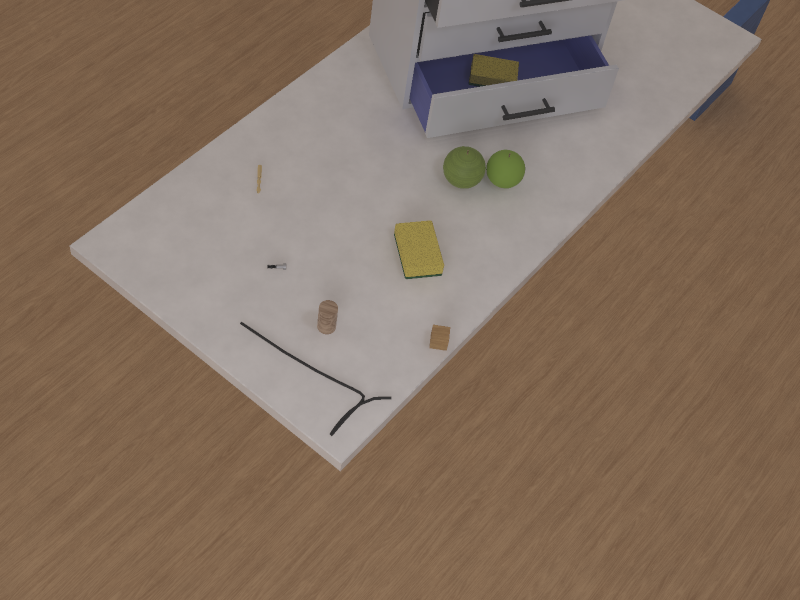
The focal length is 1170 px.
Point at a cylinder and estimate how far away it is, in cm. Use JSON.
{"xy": [327, 317], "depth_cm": 203.4}
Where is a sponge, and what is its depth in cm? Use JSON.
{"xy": [418, 249], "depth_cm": 217.0}
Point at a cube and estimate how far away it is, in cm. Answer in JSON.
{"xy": [439, 337], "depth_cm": 206.1}
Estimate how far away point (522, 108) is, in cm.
238.2
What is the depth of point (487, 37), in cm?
231.0
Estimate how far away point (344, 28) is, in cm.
390.9
